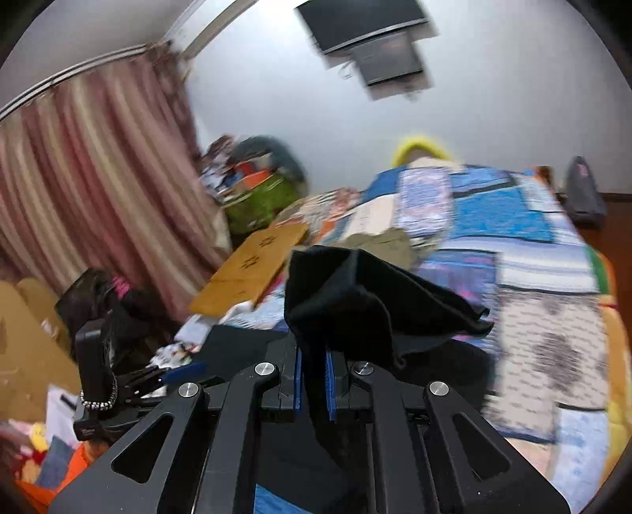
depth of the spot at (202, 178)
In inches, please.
72.5
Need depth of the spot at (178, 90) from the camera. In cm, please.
158.1
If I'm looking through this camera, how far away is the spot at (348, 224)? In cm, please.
79.8
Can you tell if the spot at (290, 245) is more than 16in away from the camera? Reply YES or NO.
YES.
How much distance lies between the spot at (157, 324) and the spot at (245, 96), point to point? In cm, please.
185.7
